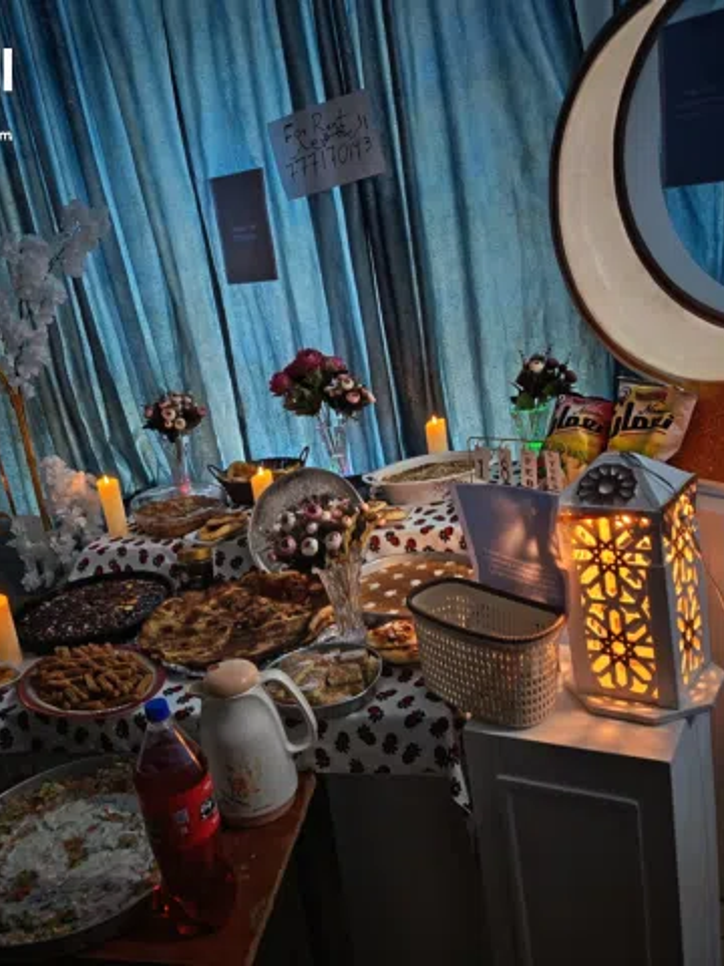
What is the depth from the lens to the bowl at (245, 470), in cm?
236.3
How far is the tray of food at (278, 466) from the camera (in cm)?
236.3
